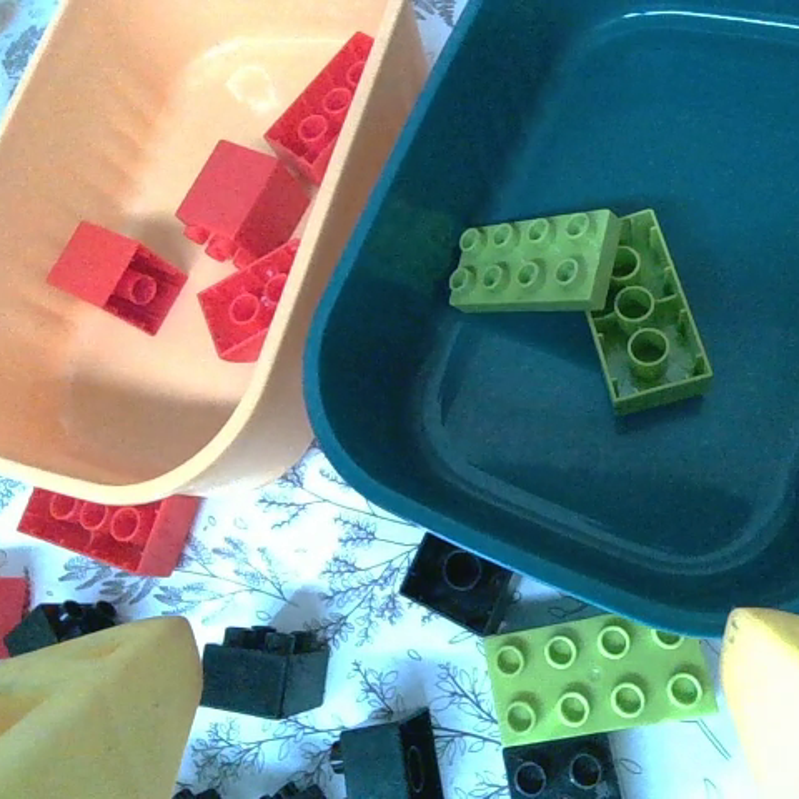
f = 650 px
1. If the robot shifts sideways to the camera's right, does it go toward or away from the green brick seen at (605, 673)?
toward
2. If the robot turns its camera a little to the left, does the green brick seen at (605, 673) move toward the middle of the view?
no
